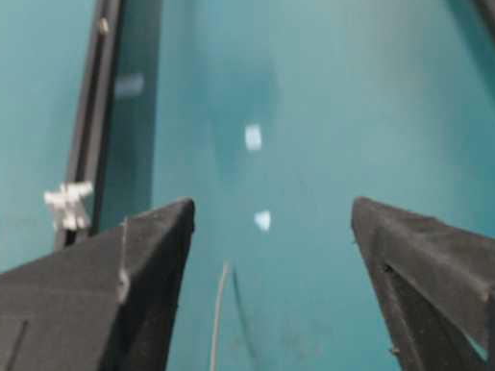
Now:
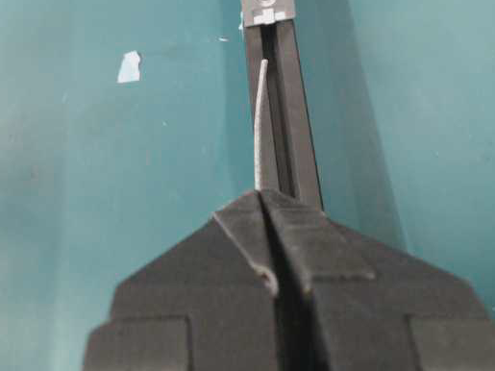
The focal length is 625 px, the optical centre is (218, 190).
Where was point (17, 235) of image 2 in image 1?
out of view
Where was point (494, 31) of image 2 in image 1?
[238, 238]
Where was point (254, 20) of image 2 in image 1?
[63, 226]
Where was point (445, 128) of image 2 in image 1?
[187, 308]
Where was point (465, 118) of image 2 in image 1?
[202, 302]
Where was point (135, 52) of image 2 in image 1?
out of view
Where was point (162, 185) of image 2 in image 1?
out of view
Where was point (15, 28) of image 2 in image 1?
out of view
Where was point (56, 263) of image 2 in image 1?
out of view
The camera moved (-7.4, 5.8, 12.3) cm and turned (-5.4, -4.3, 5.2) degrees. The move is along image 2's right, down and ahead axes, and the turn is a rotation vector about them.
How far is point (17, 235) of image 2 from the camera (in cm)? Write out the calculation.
Same point in image 1: out of view, so can't triangulate
Depth by eye ≈ 25.4 cm
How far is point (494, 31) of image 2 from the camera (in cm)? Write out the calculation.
Same point in image 1: (238, 238)
Lens distortion: small
With the camera's turn undone = (238, 238) rotated by (5.4, 4.3, -5.2) degrees = (287, 175)
Parallax in x = 287 − 494 = -207 px
Pixels from centre = 287 − 218 = 69 px
Depth = (focal length × move right − pixels from centre × move ahead) / parallax = (625 × (-7.4) − 69 × 12.3) / (-207) = (-4625 − 848.7) / (-207) = -5473.7 / (-207) = 26.4 cm
